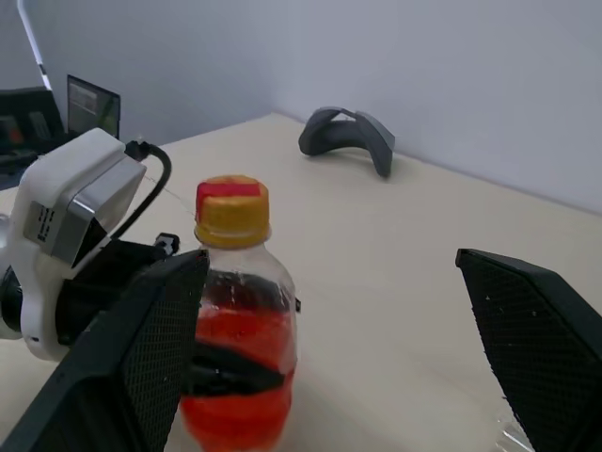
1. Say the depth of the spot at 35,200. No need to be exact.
0.13 m.
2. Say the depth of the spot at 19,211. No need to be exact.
0.14 m.
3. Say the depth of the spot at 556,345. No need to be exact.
0.06 m.
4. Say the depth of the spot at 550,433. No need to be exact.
0.07 m.
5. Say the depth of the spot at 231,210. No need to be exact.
0.14 m.
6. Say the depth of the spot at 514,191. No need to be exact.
0.56 m.
